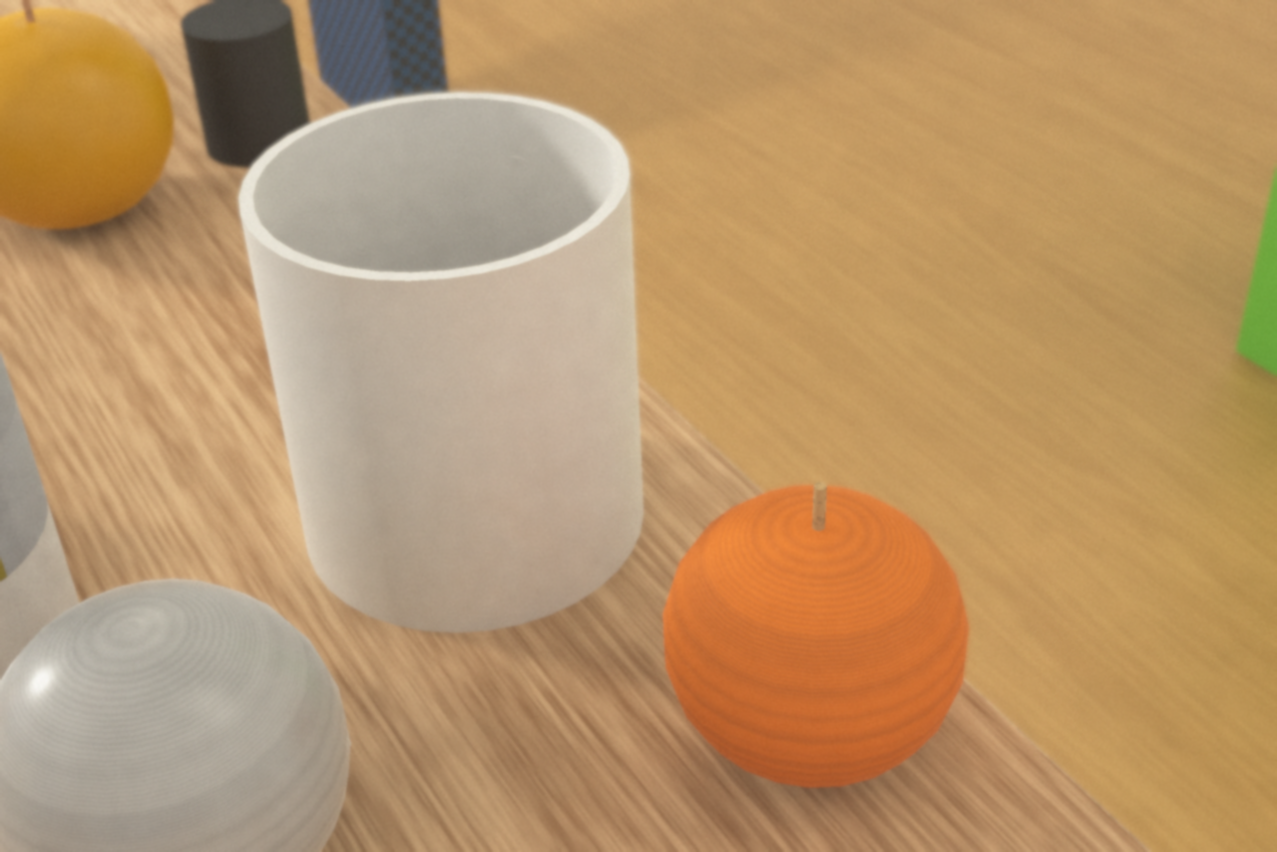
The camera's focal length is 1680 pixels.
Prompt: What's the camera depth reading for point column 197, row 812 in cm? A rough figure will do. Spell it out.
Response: twenty-eight centimetres

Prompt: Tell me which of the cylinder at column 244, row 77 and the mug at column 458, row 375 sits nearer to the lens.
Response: the mug

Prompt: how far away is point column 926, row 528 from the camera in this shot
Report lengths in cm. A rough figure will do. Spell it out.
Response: one hundred forty-three centimetres

